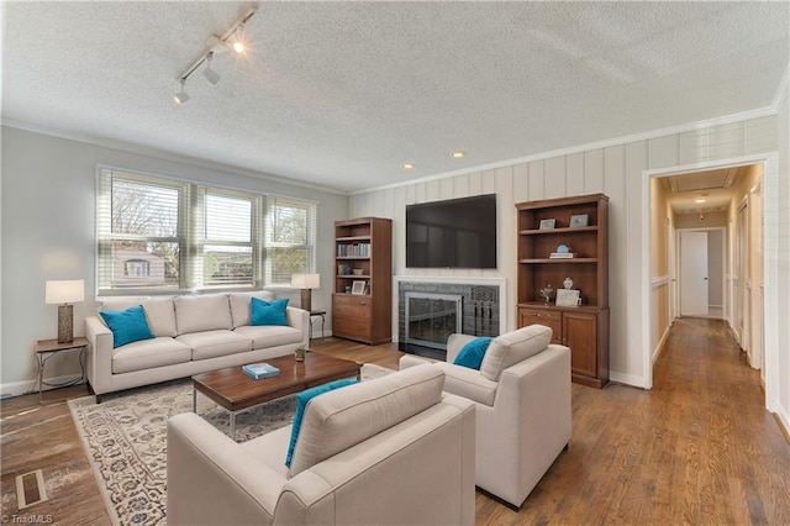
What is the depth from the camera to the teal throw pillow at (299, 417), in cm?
127.7
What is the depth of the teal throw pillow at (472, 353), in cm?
225.0
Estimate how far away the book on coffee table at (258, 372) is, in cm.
292.8
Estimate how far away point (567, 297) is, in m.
3.975
